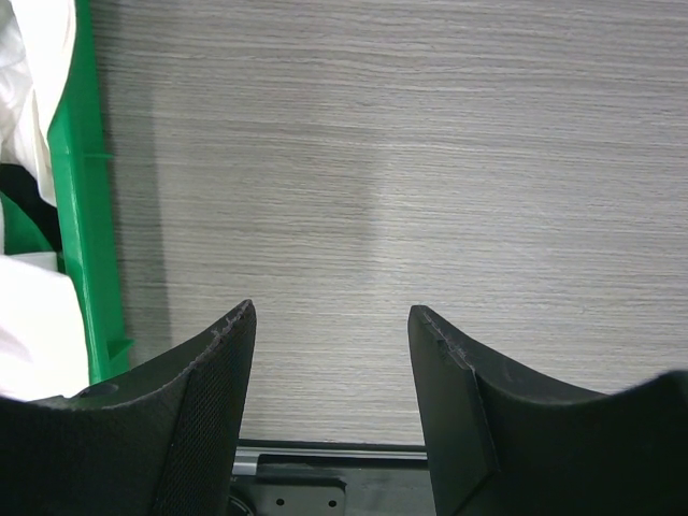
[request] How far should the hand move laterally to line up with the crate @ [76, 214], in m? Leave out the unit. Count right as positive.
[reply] -0.135
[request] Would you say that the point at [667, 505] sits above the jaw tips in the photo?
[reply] no
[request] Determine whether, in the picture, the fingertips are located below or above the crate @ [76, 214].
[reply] below
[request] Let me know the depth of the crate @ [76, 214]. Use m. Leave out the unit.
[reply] 0.216
